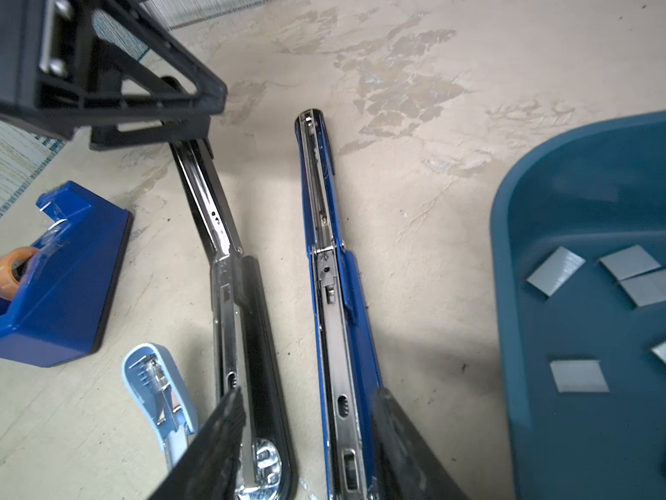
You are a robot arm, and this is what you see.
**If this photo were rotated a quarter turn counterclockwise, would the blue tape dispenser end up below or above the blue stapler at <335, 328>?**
below

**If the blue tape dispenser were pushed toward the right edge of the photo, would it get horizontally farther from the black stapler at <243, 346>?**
no

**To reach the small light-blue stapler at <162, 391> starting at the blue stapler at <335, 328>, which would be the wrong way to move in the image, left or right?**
right

